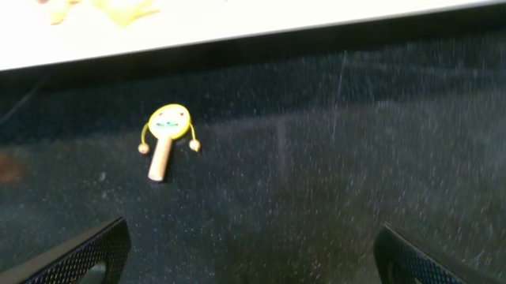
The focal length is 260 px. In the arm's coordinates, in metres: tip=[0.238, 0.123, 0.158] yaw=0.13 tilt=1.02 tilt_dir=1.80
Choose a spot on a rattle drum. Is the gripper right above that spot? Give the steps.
Rattle drum: at (165, 138)
Where the gripper would land: (277, 262)
Error right in the image ~ -0.126 m
Error up in the image ~ 0.128 m
Image right, in the arm's axes = (cos(yaw), sin(yaw)) = (cos(0.13), sin(0.13)) = (0.992, 0.130)
Image up, in the arm's axes = (-sin(yaw), cos(yaw)) = (-0.130, 0.992)
Move = error right * image right + error up * image up = -0.126 * (0.992, 0.130) + 0.128 * (-0.130, 0.992) = (-0.142, 0.111) m
Target = tip + move = (0.238, 0.123) + (-0.142, 0.111) = (0.096, 0.234) m
Distance to move = sqrt((-0.142)**2 + 0.111**2) = 0.180 m
Lined up (within 0.02 m)? 0.180 >= 0.02, so no
